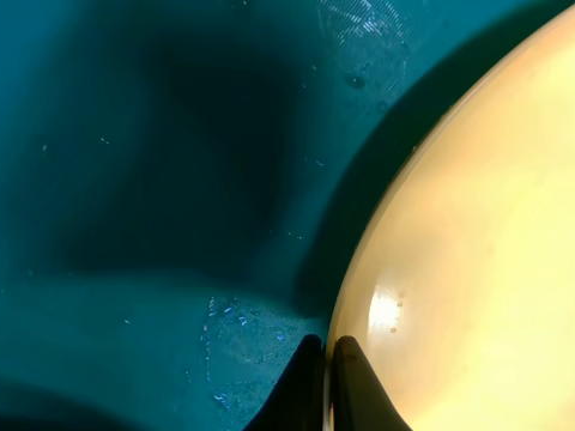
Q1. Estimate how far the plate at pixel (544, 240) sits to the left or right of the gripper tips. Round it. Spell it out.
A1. Six centimetres to the right.

